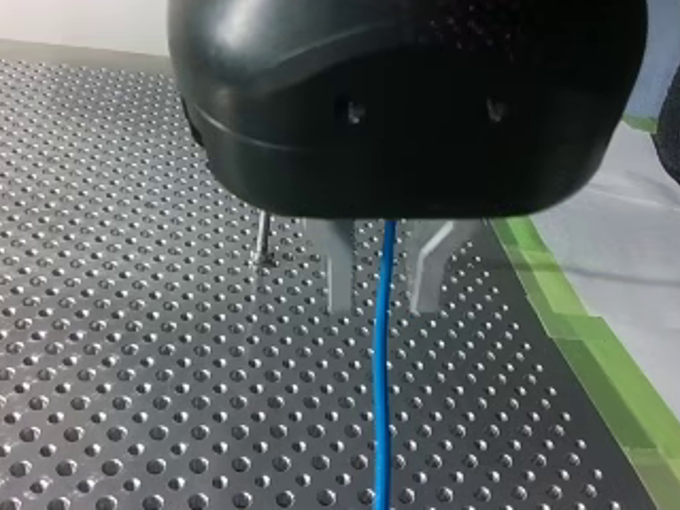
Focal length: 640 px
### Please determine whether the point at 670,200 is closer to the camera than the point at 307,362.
no

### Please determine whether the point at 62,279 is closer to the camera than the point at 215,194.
yes

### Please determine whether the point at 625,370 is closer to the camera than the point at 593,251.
yes

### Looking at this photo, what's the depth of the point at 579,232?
58.3 cm

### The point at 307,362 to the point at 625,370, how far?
21.3 cm

